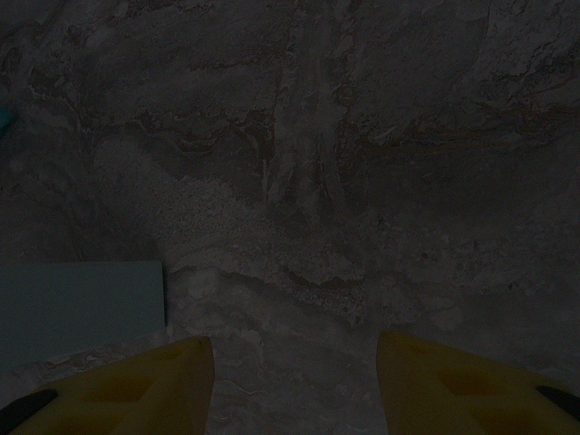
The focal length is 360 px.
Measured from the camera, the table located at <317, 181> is 167 millimetres away.
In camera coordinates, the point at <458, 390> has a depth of 72 millimetres.
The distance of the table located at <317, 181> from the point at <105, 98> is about 201 millimetres.
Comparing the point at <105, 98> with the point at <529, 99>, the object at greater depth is the point at <105, 98>.
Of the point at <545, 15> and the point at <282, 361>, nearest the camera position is the point at <545, 15>.
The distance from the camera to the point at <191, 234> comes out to 206 millimetres.
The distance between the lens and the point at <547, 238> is 118 millimetres.
